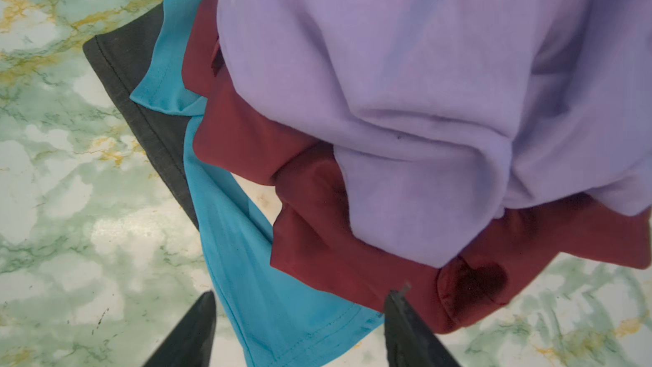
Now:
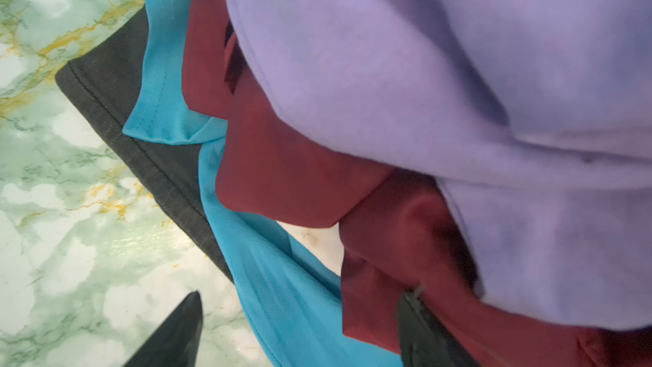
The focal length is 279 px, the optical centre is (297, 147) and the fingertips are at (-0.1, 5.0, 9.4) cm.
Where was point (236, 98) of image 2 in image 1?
[217, 80]
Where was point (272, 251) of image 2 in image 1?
[232, 208]
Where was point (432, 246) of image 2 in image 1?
[331, 197]
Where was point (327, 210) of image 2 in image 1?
[266, 165]
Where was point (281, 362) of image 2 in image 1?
[227, 299]
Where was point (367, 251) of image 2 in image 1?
[289, 196]
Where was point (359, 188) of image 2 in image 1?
[287, 151]
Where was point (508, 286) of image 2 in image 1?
[365, 221]
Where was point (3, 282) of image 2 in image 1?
[13, 201]
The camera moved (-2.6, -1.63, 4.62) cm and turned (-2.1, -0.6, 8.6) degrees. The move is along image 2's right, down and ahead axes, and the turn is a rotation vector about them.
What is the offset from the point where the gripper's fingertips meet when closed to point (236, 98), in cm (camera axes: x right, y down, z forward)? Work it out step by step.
Same point in image 1: (217, 80)
Lens distortion: small
Without the rotation = (217, 80) rotated by (2.1, 0.6, -8.6) degrees = (210, 82)
Shift in x = 210 - 236 = -26 px
Pixels from centre = 210 - 297 = -87 px
Depth = (focal length * move right - pixels from centre * move ahead) / shift = (279 * (-2.6) - (-87) * 4.62) / (-26) = (-725.4 - (-401.94)) / (-26) = -323.46 / (-26) = 12.4 cm
Right of the camera ~ -2.7 cm
Down from the camera ~ -2.0 cm
Offset = (right, down, depth) - fingertips = (-2.7, -2.0, 12.4) - (-0.1, 5.0, 9.4) = (-2.6, -7.0, 3.0) cm
Is that point where the fingertips would close? no
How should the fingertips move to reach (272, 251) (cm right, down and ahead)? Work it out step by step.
Same point in image 1: (232, 208)
Lens distortion: small
Without the rotation = (232, 208) rotated by (2.1, 0.6, -8.6) degrees = (245, 206)
Shift in y = 206 - 251 = -45 px
Pixels from centre = 206 - 147 = 59 px
Depth = (focal length * move down - pixels from centre * move ahead) / shift = (279 * (-1.63) - 59 * 4.62) / (-45) = (-454.77 - 272.58) / (-45) = -727.35 / (-45) = 16.2 cm
Right of the camera ~ -1.5 cm
Down from the camera ~ 5.7 cm
Offset = (right, down, depth) - fingertips = (-1.5, 5.7, 16.2) - (-0.1, 5.0, 9.4) = (-1.4, 0.7, 6.8) cm
Is that point where the fingertips would close? no
